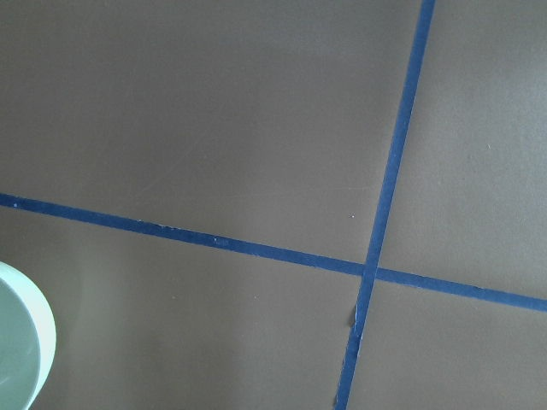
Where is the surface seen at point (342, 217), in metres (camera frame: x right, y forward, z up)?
(0.054, 0.314, -0.011)

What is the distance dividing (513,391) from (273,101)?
0.306m

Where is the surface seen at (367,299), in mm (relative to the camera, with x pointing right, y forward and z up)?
(74, 318, -77)

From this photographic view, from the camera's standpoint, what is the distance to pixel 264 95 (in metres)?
0.309

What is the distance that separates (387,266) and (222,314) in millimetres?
138

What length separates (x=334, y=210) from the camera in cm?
31.4

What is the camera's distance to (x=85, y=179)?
313mm

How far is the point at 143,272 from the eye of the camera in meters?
0.317

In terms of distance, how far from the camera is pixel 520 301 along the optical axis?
1.043 ft

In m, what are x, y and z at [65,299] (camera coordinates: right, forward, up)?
(-0.169, 0.319, -0.077)

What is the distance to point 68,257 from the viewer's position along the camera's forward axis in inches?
12.47

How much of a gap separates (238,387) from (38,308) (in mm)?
162

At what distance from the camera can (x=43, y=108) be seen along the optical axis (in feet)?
1.018

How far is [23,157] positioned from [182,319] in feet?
0.592

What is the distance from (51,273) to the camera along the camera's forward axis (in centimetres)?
31.8

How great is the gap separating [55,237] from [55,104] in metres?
0.105

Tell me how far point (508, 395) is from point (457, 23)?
0.988 feet

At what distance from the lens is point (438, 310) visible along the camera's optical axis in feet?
1.044
